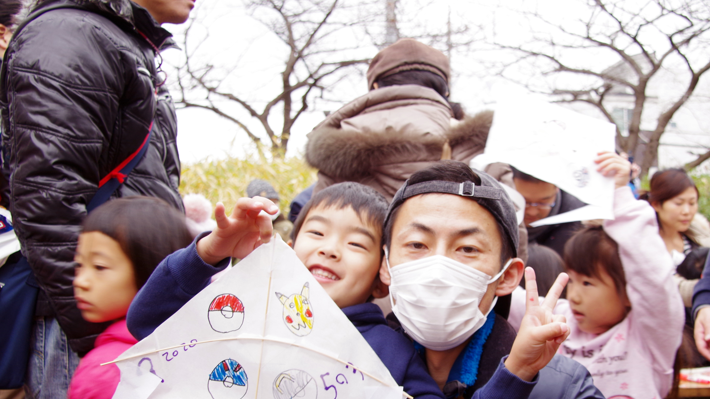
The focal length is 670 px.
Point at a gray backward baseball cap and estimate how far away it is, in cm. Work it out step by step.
Position in the image: (472, 192)
Opposite edges: (400, 186), (515, 210)
Size in pixels = sqrt((515 - 400)^2 + (210 - 186)^2) = 117 px
Real size: about 16.9 cm
Depth = focal length * real size / size in pixels = 670 * 16.9 / 117 = 96.8 cm
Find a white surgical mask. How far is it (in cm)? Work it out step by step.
Position in the image: (439, 299)
Opposite edges: (389, 290), (492, 308)
Size in pixels = sqrt((492 - 389)^2 + (308 - 290)^2) = 105 px
Real size: about 14.3 cm
Depth = focal length * real size / size in pixels = 670 * 14.3 / 105 = 91.2 cm
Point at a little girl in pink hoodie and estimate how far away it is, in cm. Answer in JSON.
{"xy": [624, 312], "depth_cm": 128.7}
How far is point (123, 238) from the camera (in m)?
0.963
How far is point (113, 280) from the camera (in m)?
0.967
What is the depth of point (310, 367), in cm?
74.9
